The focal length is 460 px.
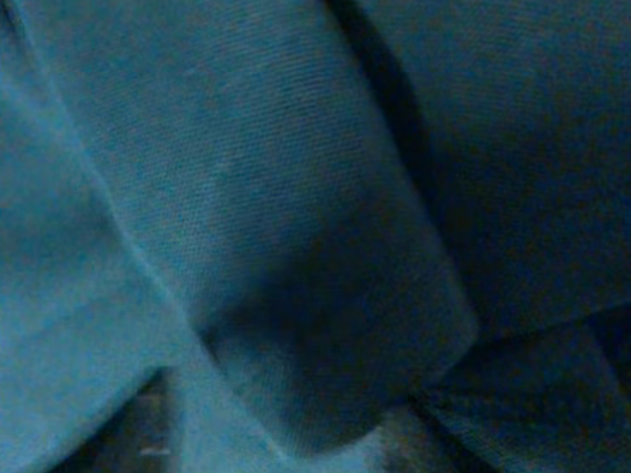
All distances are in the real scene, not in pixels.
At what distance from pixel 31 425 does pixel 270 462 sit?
3.42 inches

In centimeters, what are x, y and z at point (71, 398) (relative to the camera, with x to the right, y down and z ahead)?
(-7.8, 5.2, 13.8)

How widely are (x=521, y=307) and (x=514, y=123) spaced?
3.6 centimetres

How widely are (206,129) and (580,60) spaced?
68 mm

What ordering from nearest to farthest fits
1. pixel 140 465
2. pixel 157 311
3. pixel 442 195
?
pixel 140 465
pixel 442 195
pixel 157 311

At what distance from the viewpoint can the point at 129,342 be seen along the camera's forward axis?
4.98 inches

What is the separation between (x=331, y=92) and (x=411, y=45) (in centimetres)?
2.0

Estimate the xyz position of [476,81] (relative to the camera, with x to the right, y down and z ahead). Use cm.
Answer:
(3.0, -2.9, 8.9)

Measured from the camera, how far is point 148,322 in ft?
0.40

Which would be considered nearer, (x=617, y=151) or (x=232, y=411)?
(x=617, y=151)

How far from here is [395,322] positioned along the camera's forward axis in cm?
9.0

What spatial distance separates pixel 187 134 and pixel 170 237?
0.02 metres

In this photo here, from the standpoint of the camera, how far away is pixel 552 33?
0.09 meters

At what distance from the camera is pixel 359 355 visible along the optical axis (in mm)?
90

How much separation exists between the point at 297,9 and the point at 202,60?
1.9 centimetres

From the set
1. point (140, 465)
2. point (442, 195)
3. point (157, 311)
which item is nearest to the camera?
point (140, 465)

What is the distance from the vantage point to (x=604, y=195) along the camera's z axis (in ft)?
0.30

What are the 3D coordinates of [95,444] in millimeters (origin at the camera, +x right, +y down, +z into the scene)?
(-31, 29, 61)

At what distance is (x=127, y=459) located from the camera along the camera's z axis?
0.07m

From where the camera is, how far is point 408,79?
9.0 centimetres

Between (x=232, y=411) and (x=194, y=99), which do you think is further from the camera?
(x=232, y=411)

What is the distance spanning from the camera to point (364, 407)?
0.09 metres

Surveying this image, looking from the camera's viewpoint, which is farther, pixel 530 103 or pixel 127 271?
pixel 127 271
